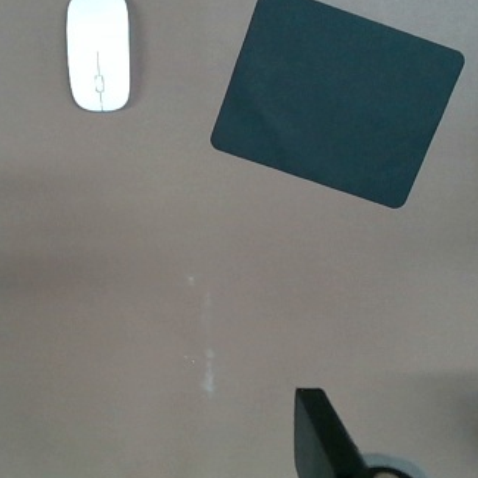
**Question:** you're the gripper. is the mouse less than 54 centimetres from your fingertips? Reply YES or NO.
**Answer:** YES

